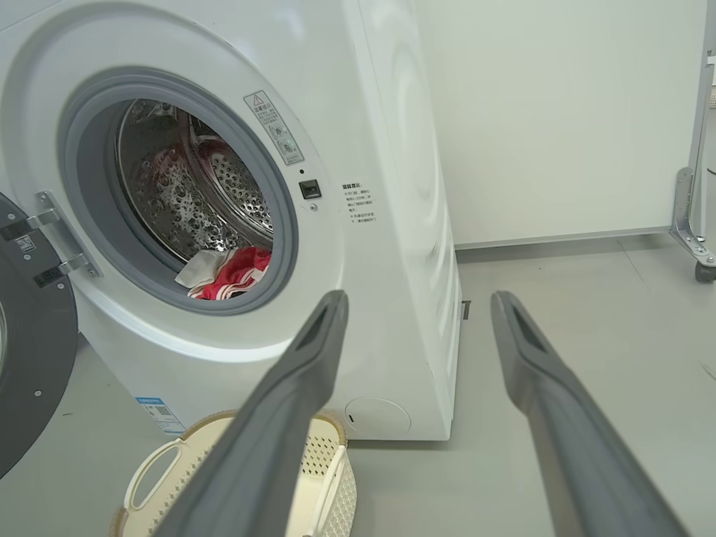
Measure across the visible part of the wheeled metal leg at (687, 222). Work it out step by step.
Actual span: about 26.0 cm
Edge pixels: (676, 184), (706, 282)
Span in pixels = sqrt((706 - 676)^2 + (282 - 184)^2) = 102 px
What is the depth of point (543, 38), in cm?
79.1
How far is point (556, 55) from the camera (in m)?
0.80
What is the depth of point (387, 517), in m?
0.56
